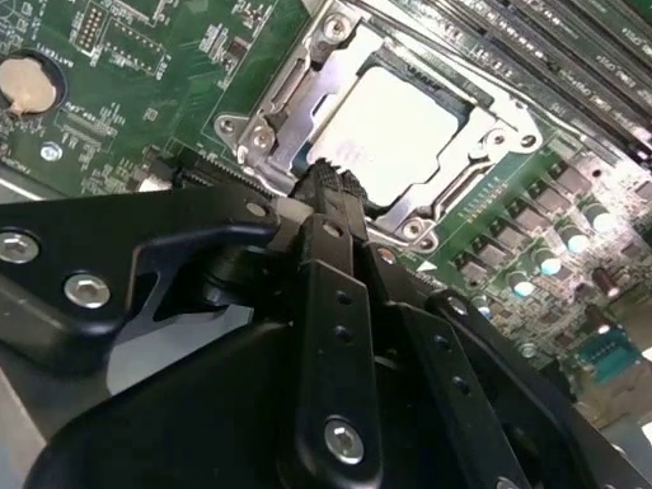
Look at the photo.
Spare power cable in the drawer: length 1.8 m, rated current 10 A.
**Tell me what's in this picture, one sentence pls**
A black gripper with visible screws has its fingertips at the edge of a silver processor socket on a motherboard, with memory slots and small electronic components around it.

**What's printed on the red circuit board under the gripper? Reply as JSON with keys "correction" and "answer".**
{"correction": "The circuit board is green, not red.", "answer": "It has small white markings that are too blurry to read."}

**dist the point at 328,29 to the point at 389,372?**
Roughly 0.109 meters in a straight line.

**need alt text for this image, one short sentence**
A black robotic gripper reaching toward a metal-framed socket on a computer motherboard.

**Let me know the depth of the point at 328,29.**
The point at 328,29 sits about 0.154 meters away.

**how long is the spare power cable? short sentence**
The spare power cable is 1.8 m long.

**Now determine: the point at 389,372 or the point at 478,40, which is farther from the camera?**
The point at 478,40 is the more distant one.

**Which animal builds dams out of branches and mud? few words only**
The beaver.

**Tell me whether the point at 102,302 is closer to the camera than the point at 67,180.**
yes

